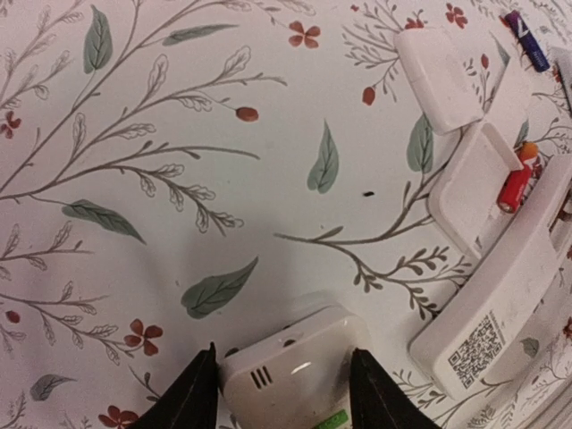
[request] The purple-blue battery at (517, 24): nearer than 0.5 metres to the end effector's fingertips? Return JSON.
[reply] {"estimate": true}
